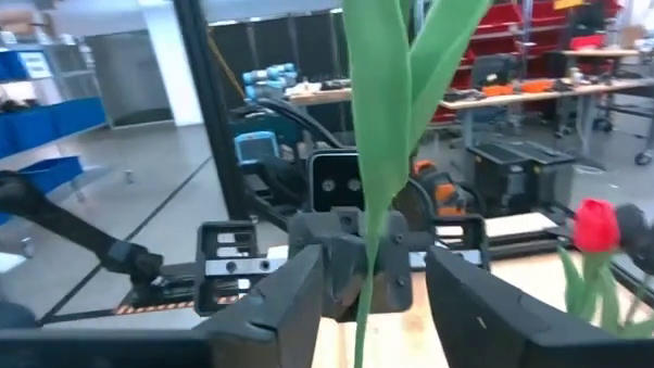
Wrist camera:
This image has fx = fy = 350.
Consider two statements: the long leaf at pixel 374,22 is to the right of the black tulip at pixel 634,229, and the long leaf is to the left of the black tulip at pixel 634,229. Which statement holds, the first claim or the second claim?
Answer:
the second claim
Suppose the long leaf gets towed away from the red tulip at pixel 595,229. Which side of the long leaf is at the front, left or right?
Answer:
left
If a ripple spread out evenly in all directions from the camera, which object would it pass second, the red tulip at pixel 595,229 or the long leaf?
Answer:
the red tulip
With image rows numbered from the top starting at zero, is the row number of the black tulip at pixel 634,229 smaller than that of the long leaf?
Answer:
no
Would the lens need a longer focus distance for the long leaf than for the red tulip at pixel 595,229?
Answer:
no
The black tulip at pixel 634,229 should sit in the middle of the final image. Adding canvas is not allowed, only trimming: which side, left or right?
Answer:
left
